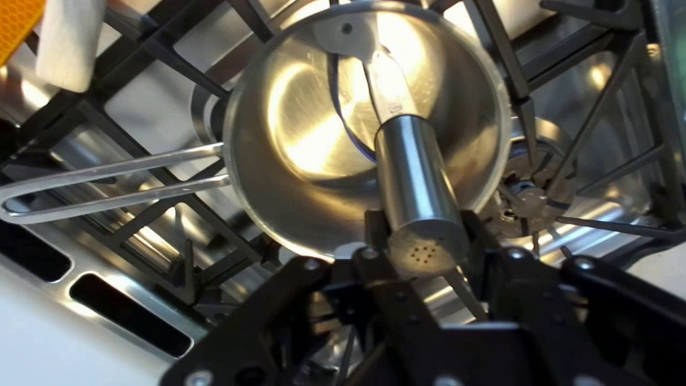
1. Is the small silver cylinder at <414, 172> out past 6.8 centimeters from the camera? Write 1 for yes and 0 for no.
1
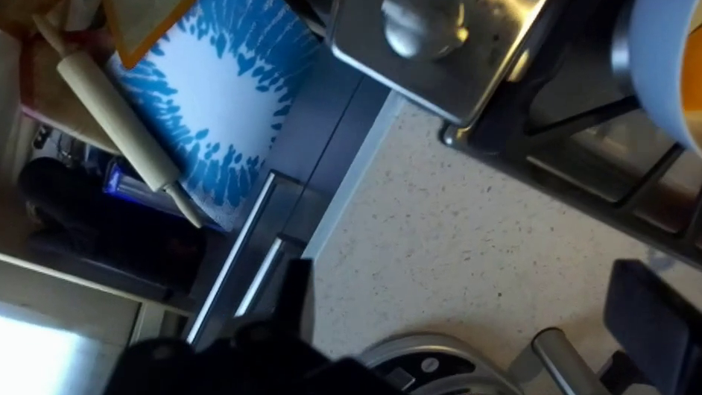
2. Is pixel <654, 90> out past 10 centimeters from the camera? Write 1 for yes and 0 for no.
1
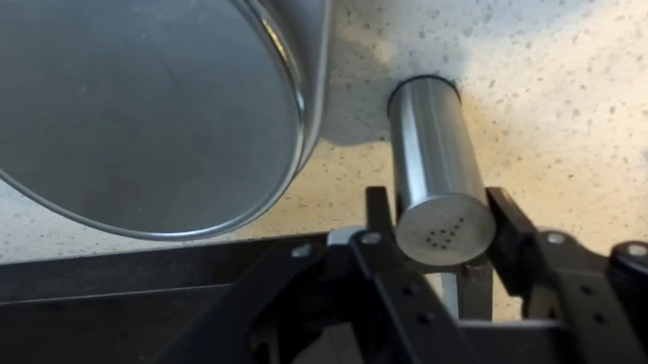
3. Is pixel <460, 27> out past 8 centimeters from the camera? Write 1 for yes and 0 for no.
1
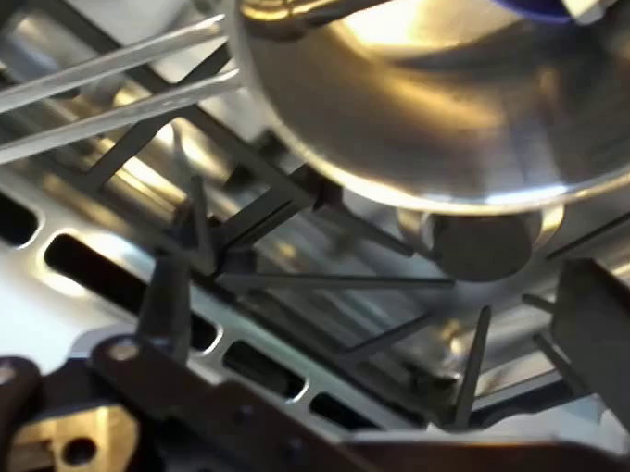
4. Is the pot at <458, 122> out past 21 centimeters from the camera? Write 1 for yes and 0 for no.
1
